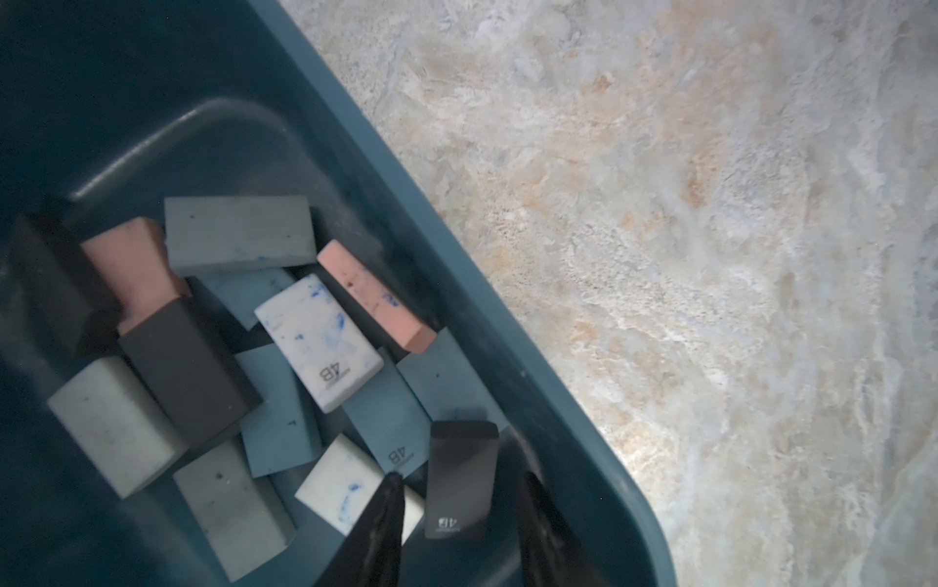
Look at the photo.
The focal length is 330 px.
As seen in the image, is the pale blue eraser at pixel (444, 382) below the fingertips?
No.
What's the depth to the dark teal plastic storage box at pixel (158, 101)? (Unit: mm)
121 mm.
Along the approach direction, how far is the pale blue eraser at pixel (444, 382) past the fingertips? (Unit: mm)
38 mm.
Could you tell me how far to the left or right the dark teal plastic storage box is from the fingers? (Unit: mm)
Left: 112 mm.
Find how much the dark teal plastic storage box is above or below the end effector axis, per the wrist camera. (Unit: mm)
Up: 94 mm.
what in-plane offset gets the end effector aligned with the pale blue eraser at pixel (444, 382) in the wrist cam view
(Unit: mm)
Left: 7 mm, up: 3 mm.
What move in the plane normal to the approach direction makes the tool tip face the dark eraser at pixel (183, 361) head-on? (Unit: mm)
Left: 94 mm, up: 20 mm.
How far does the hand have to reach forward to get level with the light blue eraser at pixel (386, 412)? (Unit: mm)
31 mm.
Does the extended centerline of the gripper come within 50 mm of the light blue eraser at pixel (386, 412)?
Yes.
